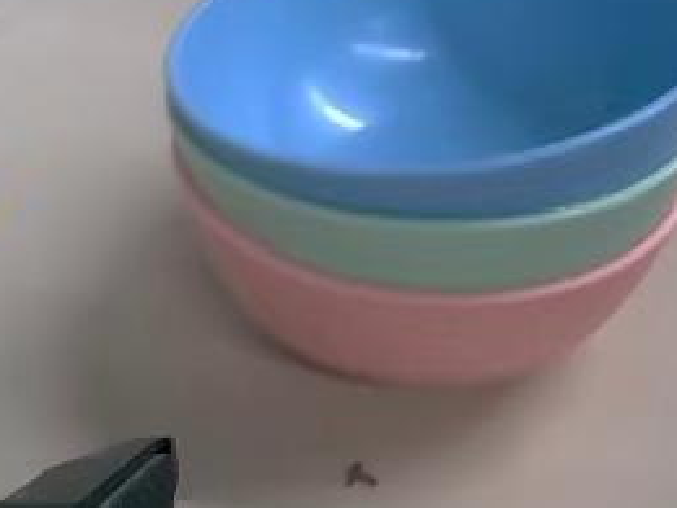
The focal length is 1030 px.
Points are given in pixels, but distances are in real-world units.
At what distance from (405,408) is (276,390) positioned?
3.6 cm

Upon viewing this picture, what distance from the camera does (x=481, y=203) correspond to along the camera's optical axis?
21.6 centimetres

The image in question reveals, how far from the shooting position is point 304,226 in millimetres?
228

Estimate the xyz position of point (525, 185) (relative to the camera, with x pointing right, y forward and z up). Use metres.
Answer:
(0.039, 0.215, 0.014)

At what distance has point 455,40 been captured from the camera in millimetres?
327

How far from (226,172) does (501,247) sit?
0.06 metres

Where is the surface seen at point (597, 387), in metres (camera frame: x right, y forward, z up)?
(0.072, 0.281, -0.037)

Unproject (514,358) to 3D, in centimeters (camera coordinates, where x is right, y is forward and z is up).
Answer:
(4.3, 24.7, -2.6)

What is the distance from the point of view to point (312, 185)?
0.729ft

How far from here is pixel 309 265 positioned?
0.768 ft

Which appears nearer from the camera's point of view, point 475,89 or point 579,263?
point 579,263

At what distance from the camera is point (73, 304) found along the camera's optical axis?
30.9 cm

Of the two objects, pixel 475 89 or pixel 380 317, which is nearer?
pixel 380 317

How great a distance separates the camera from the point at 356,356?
25.3cm

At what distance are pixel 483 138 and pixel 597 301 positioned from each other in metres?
0.09

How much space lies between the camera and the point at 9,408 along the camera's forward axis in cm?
27.5

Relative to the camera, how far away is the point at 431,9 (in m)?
0.33

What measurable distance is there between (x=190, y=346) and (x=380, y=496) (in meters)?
0.08

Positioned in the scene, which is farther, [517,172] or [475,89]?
[475,89]

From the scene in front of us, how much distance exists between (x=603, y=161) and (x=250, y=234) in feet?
0.27

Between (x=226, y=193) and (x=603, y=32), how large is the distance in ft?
0.42
